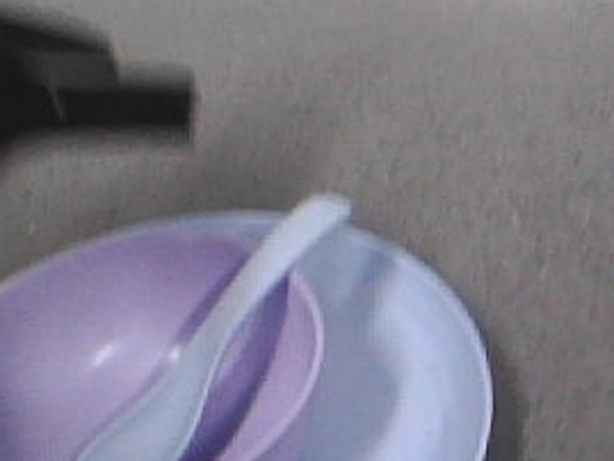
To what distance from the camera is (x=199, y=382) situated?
40.4 cm

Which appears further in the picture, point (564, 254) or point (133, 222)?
point (133, 222)

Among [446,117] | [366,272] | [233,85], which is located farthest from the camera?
[233,85]

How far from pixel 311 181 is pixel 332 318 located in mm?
117

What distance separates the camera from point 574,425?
1.364 ft

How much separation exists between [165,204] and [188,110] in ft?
0.597

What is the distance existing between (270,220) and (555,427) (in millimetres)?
156

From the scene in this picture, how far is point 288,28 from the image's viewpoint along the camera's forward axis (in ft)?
2.280

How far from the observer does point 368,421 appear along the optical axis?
0.421m

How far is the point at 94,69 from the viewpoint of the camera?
366 millimetres

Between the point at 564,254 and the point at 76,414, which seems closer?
the point at 76,414

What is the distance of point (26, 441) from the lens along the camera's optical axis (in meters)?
0.417

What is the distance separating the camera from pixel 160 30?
711 millimetres

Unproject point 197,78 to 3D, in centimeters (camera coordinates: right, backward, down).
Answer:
(-6.2, -66.0, -8.7)

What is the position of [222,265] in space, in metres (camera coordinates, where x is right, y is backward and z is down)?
(-0.032, -0.434, 0.014)

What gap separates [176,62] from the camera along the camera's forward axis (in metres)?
0.676

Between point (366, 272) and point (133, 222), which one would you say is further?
point (133, 222)

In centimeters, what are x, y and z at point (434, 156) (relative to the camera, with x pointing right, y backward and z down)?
(6.5, -56.9, -3.7)

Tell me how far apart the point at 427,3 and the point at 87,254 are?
1.122 ft

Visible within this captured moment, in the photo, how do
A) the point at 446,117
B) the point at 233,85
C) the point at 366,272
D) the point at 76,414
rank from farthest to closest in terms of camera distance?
1. the point at 233,85
2. the point at 446,117
3. the point at 366,272
4. the point at 76,414

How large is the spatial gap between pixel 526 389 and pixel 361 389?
0.210 feet

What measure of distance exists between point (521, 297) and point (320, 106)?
0.630ft

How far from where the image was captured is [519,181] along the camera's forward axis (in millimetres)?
542
